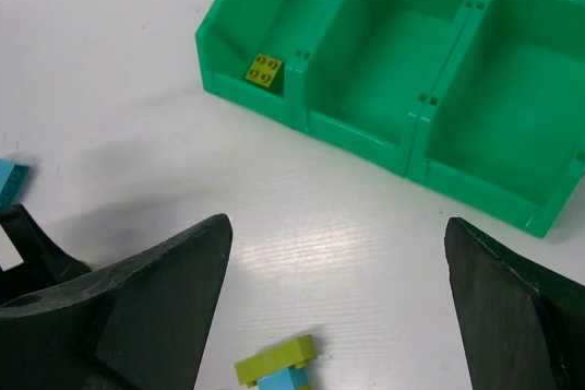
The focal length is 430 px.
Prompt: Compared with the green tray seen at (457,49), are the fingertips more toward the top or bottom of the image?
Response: bottom

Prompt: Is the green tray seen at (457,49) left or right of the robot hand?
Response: right

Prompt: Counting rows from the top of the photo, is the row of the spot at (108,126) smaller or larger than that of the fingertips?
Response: smaller

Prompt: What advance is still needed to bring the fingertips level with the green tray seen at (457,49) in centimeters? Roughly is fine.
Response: around 21 cm

